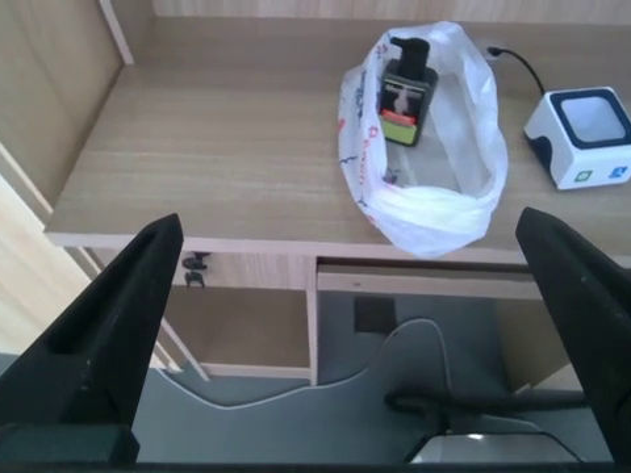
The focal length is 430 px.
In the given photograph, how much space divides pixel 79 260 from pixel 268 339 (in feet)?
1.616

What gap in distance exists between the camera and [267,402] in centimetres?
102.3

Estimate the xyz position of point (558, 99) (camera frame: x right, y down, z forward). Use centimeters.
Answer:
(28.5, -16.2, 52.4)

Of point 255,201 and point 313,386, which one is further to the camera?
point 313,386

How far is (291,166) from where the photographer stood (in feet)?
1.770

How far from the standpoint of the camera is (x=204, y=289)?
1053mm

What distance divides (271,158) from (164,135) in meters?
0.147

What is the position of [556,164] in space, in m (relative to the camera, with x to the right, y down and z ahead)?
(0.279, -0.083, 0.517)

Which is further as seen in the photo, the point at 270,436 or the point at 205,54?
the point at 270,436

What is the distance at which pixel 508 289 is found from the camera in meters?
0.574

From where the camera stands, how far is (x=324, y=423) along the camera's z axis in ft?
3.276

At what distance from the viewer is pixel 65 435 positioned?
0.063 metres

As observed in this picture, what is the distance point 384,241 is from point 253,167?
18.5 cm

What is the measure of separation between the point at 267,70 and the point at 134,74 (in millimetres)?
197

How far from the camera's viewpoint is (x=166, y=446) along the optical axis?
96.8cm

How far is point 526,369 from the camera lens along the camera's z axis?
97.3 centimetres

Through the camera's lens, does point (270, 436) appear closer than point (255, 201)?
No

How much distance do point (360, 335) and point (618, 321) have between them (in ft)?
3.481

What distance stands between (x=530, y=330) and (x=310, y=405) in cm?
52.4

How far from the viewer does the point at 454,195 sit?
0.407 meters

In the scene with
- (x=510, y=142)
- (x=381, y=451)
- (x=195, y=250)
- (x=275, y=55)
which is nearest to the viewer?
(x=195, y=250)

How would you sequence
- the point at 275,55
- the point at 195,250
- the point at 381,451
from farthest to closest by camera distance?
the point at 381,451
the point at 275,55
the point at 195,250

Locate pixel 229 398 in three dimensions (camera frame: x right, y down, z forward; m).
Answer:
(-0.208, 0.387, 1.029)
